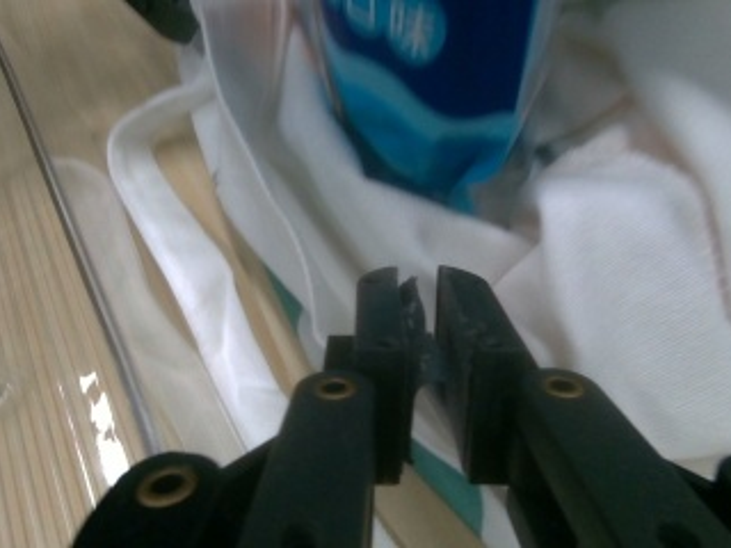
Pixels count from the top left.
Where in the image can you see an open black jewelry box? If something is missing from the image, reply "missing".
missing
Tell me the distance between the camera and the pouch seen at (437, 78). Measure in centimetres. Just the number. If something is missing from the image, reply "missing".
8.8
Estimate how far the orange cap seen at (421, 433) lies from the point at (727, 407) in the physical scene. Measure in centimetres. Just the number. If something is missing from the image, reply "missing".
missing
